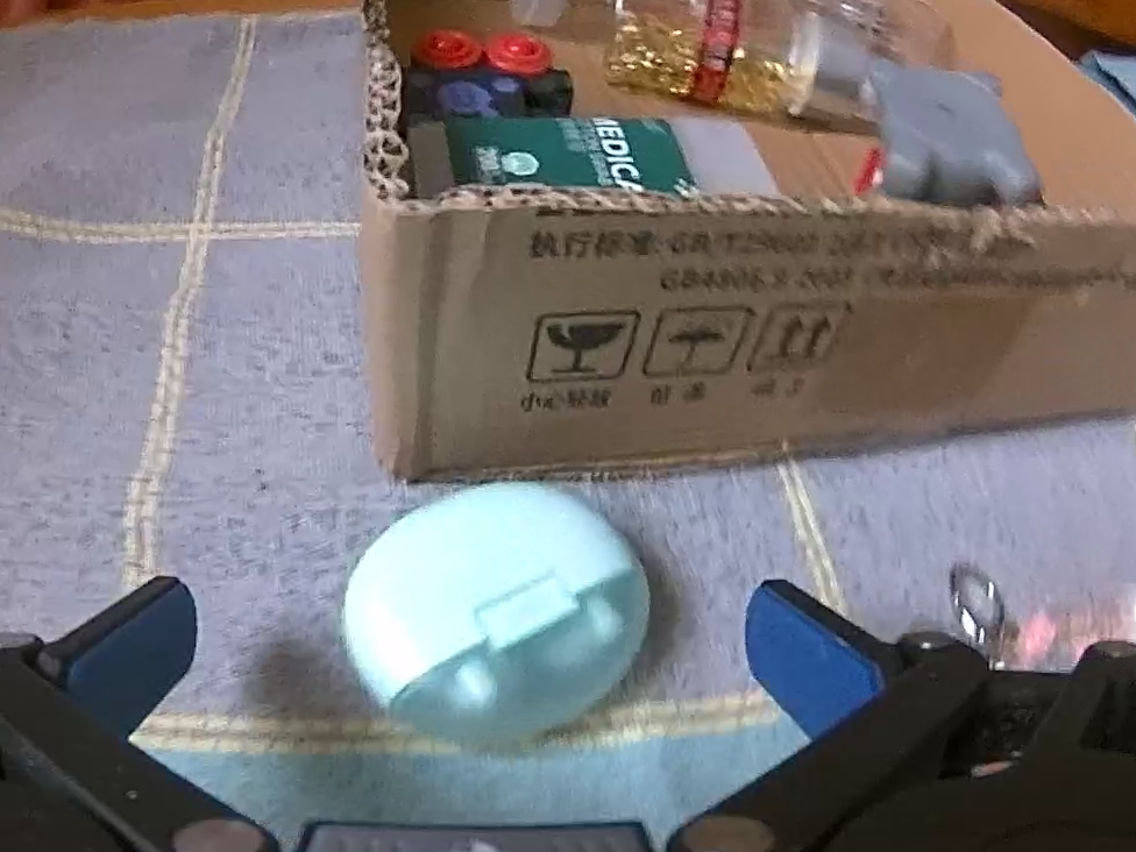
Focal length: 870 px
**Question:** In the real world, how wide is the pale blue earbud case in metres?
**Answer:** 0.058 m.

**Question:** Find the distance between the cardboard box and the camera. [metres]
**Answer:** 0.162 m.

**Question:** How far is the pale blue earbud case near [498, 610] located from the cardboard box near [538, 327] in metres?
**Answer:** 0.053 m.

